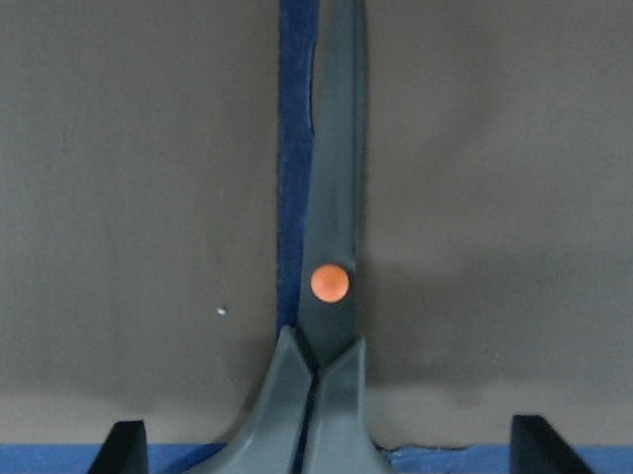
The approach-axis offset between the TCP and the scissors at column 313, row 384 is 0.015 m.
